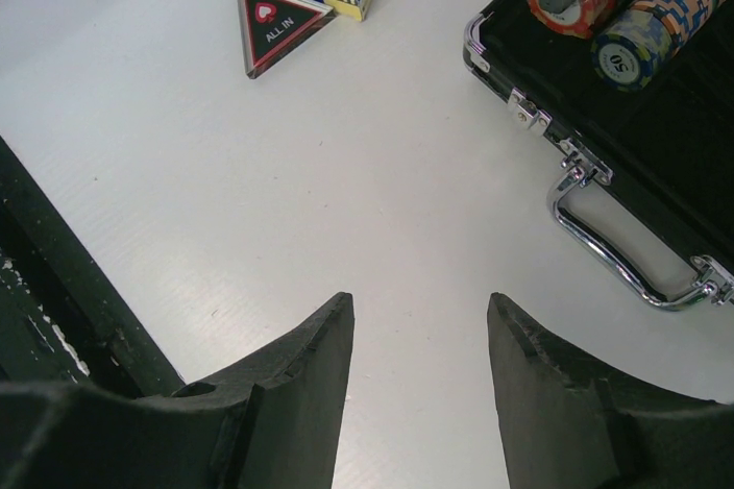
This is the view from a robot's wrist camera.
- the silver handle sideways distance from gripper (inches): right 6.1
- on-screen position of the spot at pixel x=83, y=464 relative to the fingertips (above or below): below
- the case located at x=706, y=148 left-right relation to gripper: right
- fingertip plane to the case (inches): 5.4
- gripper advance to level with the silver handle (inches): 2.1
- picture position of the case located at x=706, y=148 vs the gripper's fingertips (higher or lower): higher
